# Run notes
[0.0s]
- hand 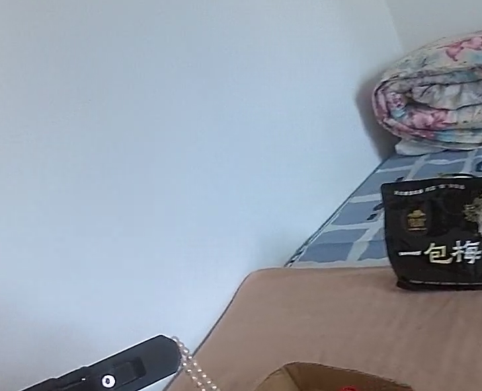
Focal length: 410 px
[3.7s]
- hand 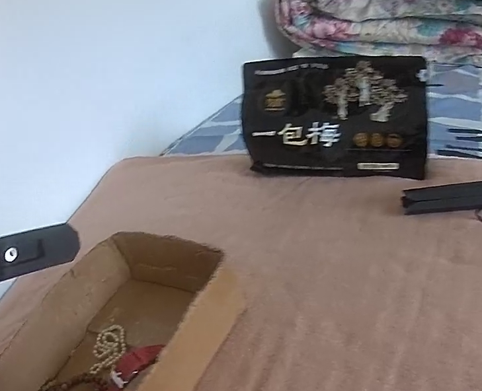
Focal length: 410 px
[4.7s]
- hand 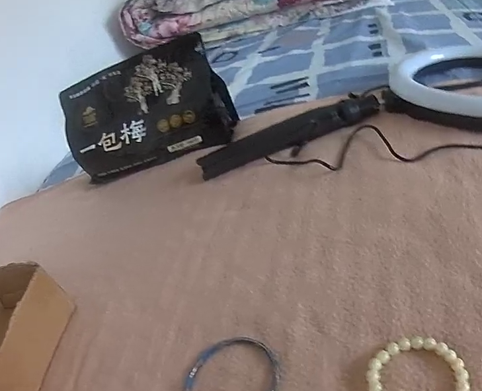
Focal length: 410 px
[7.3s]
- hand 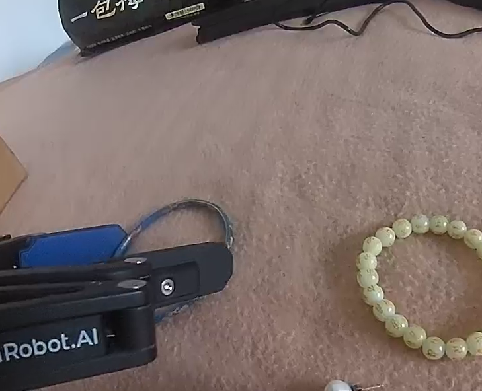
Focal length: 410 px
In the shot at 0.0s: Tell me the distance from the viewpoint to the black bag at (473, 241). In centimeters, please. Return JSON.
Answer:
{"estimate_cm": 45.6}
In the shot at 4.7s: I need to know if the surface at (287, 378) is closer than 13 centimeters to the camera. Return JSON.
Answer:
{"estimate": false}
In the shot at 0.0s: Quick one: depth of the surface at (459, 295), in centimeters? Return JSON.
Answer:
{"estimate_cm": 46.9}
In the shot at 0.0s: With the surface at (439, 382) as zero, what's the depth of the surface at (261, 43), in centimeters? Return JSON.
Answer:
{"estimate_cm": 51.6}
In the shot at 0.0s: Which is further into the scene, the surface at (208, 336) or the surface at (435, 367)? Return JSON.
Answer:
{"estimate": "surface at (208, 336)"}
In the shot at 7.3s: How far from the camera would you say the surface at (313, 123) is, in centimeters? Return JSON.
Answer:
{"estimate_cm": 22.6}
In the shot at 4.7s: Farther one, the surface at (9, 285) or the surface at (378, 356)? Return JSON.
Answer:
{"estimate": "surface at (9, 285)"}
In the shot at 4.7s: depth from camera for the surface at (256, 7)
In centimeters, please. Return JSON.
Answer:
{"estimate_cm": 102.7}
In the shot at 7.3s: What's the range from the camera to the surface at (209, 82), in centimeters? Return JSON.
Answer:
{"estimate_cm": 31.1}
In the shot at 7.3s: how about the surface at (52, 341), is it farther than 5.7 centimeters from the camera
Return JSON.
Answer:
{"estimate": true}
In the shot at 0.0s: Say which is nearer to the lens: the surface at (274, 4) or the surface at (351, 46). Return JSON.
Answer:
{"estimate": "surface at (274, 4)"}
